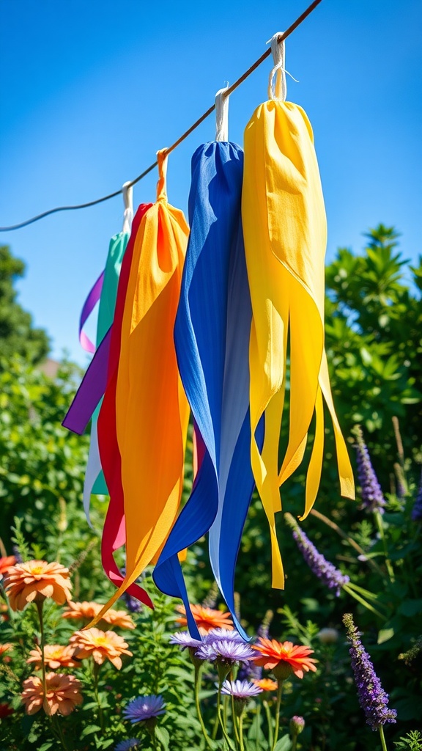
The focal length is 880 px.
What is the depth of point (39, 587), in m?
1.402
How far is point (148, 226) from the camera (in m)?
1.492
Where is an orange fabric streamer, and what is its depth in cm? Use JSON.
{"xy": [153, 386], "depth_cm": 138.9}
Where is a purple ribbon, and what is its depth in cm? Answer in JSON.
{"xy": [89, 389], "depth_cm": 159.6}
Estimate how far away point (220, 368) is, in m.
1.328
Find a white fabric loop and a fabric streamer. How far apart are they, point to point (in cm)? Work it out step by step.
White fabric loop: at (278, 70), depth ≈ 137.0 cm
Fabric streamer: at (287, 299), depth ≈ 126.9 cm
Difference across the image ≈ 36.6 cm
Depth difference = 137.0 - 126.9 = 10.1 cm
Total distance = √(difference across the image² + depth difference²) = √(36.6² + 10.1²) = 38.0 cm
